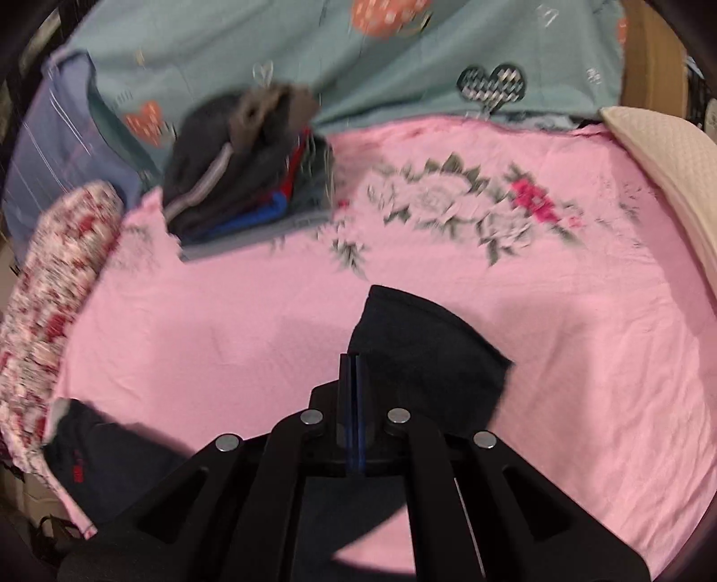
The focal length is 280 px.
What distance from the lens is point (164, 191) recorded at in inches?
11.34

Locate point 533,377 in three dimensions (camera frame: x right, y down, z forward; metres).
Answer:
(0.144, 0.068, 0.178)

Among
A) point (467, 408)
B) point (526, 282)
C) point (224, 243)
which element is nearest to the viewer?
point (467, 408)

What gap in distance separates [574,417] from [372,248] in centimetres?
25.9

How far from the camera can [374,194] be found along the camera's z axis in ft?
1.143

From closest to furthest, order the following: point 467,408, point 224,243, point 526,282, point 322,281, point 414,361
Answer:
point 467,408, point 414,361, point 526,282, point 322,281, point 224,243

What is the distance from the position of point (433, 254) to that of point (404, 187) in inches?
4.74

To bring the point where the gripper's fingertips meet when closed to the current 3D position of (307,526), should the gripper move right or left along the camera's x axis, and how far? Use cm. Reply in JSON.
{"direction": "left", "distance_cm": 3.5}

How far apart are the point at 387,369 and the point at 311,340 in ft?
0.264

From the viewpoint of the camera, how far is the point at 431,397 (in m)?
0.183

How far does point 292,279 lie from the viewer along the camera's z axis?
0.986 feet

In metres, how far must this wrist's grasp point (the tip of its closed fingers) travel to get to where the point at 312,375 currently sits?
0.111

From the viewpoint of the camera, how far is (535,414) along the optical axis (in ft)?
0.528

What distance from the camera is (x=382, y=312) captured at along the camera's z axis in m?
0.229

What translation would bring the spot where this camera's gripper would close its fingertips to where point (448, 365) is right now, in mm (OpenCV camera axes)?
(70, 18, 62)

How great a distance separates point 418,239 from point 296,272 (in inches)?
5.47

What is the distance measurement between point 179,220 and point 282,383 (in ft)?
0.852

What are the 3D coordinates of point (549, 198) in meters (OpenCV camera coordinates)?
(0.263, -0.125, 0.286)

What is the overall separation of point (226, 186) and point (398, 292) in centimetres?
21.4

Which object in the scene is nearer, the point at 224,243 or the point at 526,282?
the point at 526,282

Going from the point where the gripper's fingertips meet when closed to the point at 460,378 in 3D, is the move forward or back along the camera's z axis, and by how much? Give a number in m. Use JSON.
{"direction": "forward", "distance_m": 0.056}

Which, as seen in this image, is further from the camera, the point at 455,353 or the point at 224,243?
the point at 224,243

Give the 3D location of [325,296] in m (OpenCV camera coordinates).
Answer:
(-0.028, 0.005, 0.275)

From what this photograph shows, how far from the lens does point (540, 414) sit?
0.160 m

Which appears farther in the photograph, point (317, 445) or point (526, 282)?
point (526, 282)

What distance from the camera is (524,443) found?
151 mm

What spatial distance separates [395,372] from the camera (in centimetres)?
19.9
